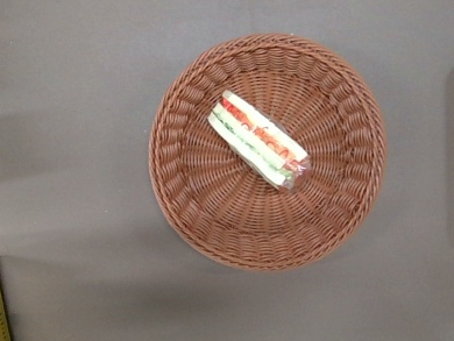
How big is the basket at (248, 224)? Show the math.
Actual size ≈ 29.0 cm
Opposite edges: (267, 34), (267, 270)
Apparent size = 270 − 34 = 236 px
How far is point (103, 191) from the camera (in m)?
0.626
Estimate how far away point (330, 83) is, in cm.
55.8
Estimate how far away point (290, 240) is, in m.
0.608
